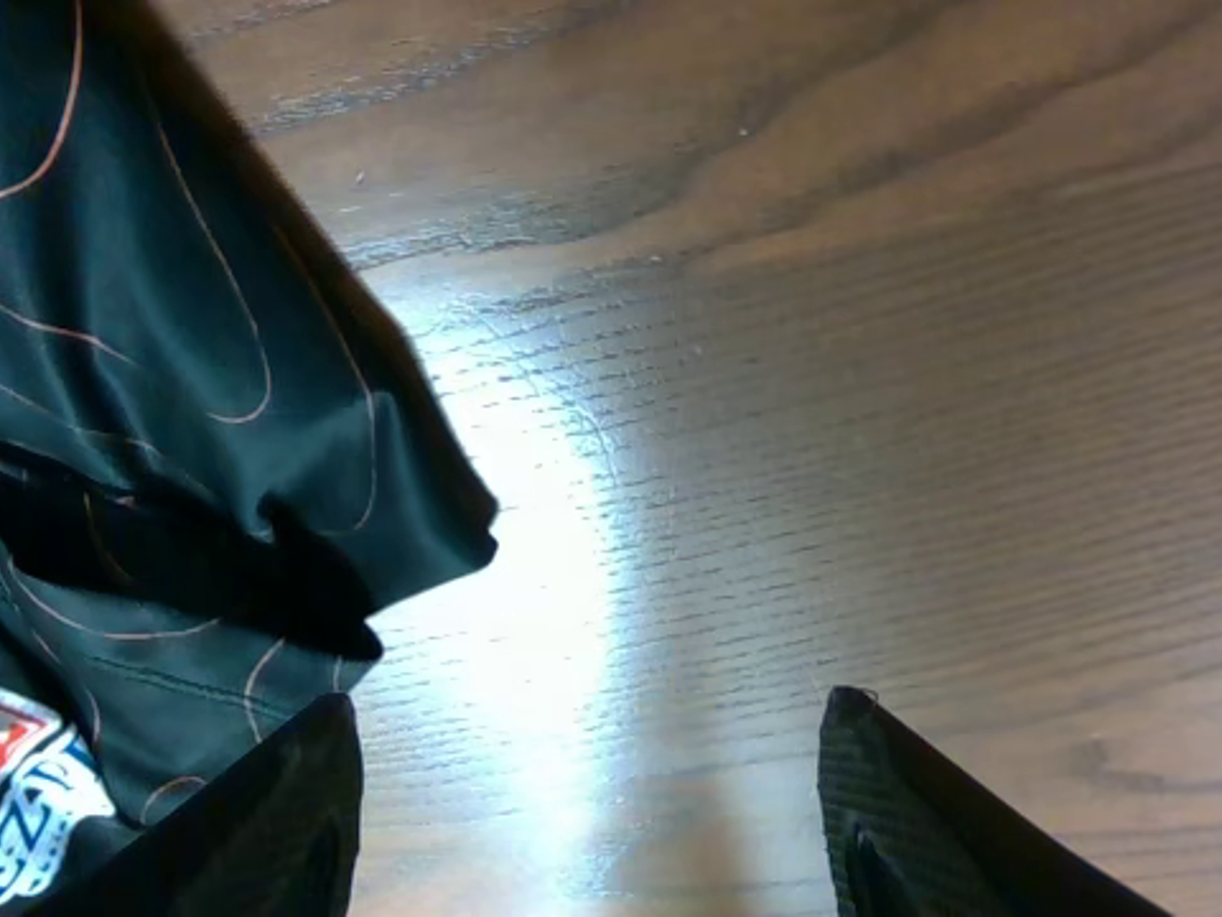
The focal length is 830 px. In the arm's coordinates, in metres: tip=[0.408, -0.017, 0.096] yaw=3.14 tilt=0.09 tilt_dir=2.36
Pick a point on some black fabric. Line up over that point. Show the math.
Black fabric: at (126, 475)
Where the gripper would land: (557, 385)
Offset right in the picture ≈ -0.099 m
Offset up in the picture ≈ -0.017 m
Picture right, in the arm's axes = (cos(yaw), sin(yaw)) = (cos(3.14), sin(3.14)) = (-1.000, 0.002)
Picture up, in the arm's axes = (-sin(yaw), cos(yaw)) = (-0.002, -1.000)
Move = offset right × picture right + offset up × picture up = -0.099 × (-1.000, 0.002) + (-0.017) × (-0.002, -1.000) = (0.099, 0.017) m
New position = tip + move = (0.408, -0.017) + (0.099, 0.017) = (0.507, 0.000) m
Distance to move = √(0.099² + 0.017²) = 0.100 m
Lined up to begin with (within 0.02 m)? 0.100 ≥ 0.02, so no
